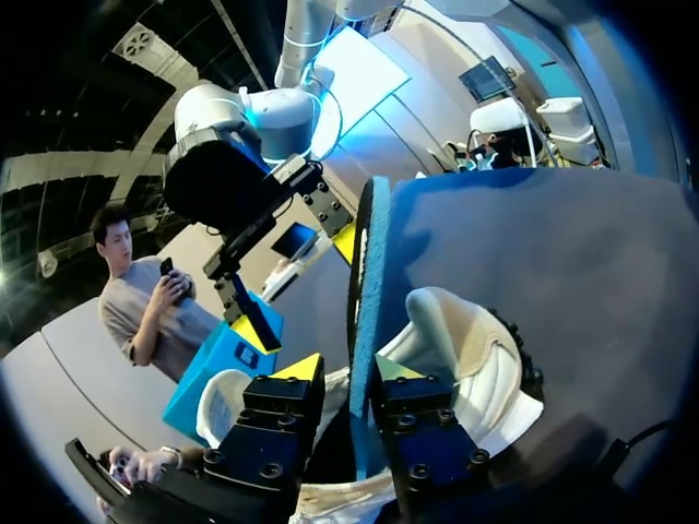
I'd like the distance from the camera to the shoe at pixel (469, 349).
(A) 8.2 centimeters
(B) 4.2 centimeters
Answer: A
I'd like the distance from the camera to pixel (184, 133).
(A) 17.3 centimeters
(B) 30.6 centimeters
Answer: A
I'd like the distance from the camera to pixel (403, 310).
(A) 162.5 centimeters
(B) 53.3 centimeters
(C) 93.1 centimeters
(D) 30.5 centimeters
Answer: D
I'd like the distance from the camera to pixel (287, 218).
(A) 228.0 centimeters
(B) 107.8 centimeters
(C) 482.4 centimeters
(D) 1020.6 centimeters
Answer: A
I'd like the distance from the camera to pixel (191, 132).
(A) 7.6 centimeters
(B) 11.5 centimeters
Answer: B
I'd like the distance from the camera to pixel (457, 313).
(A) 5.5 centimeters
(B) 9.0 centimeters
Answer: B
